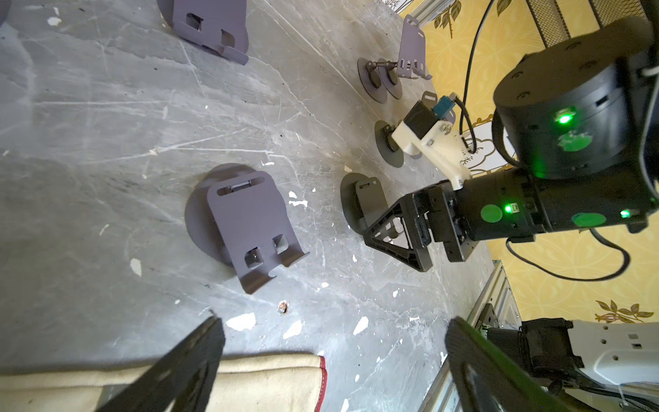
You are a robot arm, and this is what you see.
How far ahead, along the approach direction, is the grey sheet-metal phone stand near (236,218) from the gripper fingers?
1) 15.8 cm
2) 9.1 cm
2)

Find the left/right offset of the grey sheet-metal phone stand near (236,218) relative to the tips of the gripper.
1) 7.3 cm left
2) 7.3 cm right
1)

